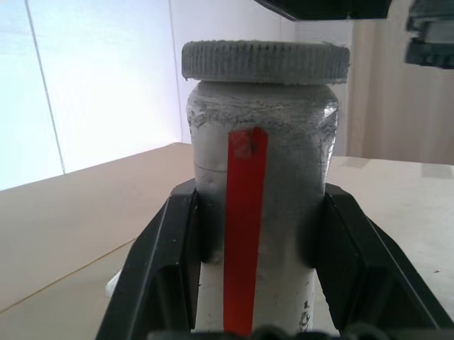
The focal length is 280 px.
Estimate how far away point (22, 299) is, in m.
0.252
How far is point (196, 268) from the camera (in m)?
0.076
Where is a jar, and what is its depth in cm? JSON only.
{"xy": [264, 134], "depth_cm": 6.6}
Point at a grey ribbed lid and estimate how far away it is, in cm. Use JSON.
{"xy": [266, 59], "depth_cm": 6.3}
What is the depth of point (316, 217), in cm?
7.9
